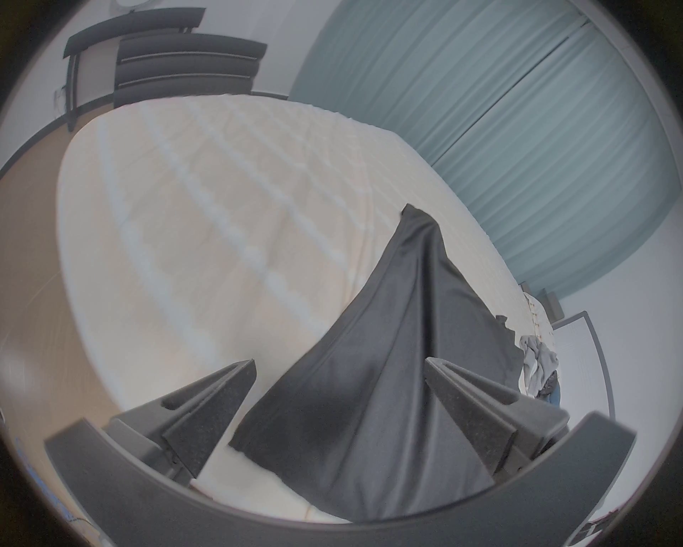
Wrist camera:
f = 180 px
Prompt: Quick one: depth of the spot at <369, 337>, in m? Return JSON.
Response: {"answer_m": 0.163}

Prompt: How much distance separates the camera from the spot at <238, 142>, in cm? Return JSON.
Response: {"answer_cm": 20.3}

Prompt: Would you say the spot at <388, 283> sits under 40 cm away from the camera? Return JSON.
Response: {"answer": true}

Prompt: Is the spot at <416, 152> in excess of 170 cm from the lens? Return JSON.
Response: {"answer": false}

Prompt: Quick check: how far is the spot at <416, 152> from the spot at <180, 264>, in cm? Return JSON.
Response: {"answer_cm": 130.4}

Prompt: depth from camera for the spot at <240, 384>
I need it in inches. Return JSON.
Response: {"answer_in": 3.0}

